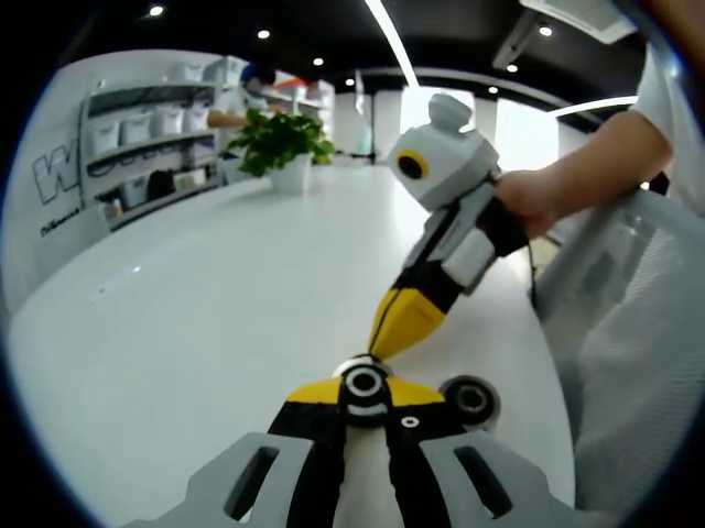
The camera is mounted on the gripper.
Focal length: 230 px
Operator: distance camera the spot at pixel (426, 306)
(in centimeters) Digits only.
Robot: 12.9
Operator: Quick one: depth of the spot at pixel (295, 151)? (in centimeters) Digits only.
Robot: 63.6
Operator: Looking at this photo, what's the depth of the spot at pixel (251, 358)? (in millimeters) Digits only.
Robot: 156
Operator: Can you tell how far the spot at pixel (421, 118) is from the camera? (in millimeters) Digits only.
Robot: 4104
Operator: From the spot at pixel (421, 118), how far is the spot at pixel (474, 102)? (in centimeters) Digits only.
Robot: 127.1
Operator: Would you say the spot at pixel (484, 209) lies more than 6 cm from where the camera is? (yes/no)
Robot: yes
